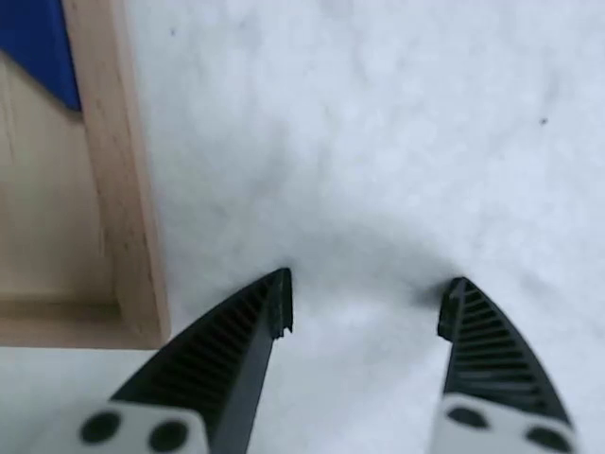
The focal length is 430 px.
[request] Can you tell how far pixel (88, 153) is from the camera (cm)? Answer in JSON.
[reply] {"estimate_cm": 10.6}
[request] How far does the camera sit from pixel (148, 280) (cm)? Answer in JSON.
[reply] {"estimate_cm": 11.1}
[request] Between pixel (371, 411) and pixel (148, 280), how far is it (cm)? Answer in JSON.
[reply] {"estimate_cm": 8.0}
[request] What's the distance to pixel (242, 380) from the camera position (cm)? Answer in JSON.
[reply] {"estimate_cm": 8.9}
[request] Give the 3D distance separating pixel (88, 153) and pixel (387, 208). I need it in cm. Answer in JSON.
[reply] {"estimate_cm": 7.7}
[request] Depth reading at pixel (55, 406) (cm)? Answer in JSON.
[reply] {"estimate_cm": 13.8}
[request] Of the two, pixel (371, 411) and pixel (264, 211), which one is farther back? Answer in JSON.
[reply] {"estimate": "pixel (371, 411)"}
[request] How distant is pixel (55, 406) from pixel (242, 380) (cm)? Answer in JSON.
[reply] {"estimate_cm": 8.8}
